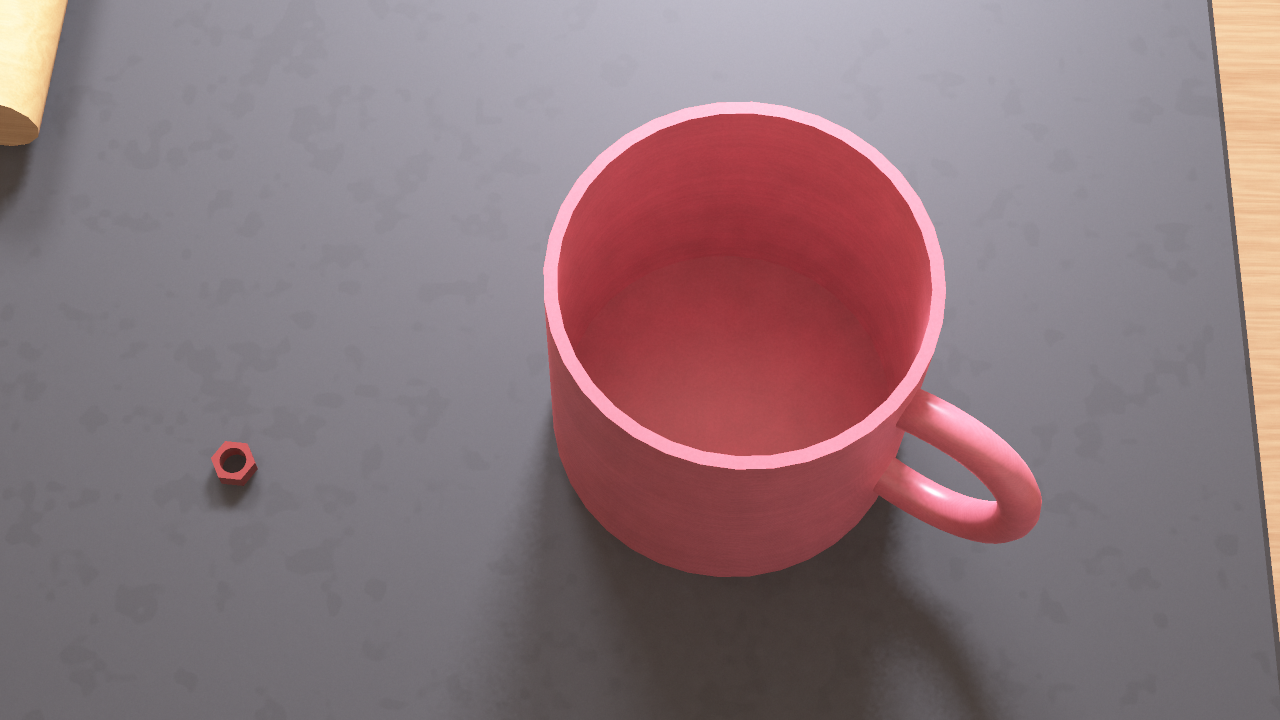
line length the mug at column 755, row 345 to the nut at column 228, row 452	13.5 centimetres
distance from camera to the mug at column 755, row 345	54.9 centimetres
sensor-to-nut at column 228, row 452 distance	53.8 centimetres
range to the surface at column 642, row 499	49.3 centimetres
